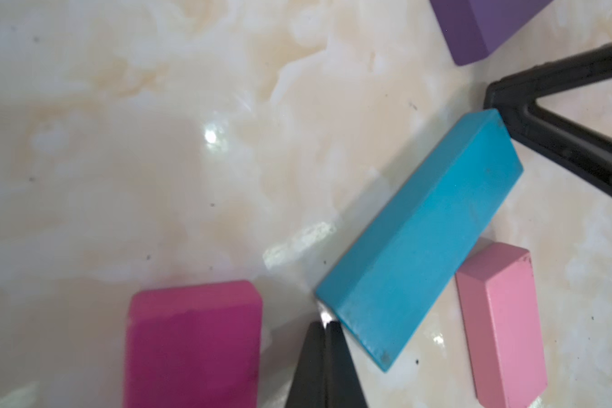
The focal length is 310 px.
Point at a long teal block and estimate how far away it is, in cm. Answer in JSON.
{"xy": [423, 231], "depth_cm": 9.6}
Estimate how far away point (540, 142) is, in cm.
11.1
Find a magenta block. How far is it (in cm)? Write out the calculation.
Pixel: (191, 363)
Opposite edges: (125, 362), (259, 365)
Size in pixels = sqrt((259 - 125)**2 + (365 - 362)**2) = 134 px
True size ~ 2.9 cm
Distance = focal length * true size / size in pixels = 310 * 2.9 / 134 = 6.7 cm
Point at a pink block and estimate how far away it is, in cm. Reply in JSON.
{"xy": [503, 326], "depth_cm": 11.7}
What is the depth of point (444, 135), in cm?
12.2
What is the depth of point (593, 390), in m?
0.183
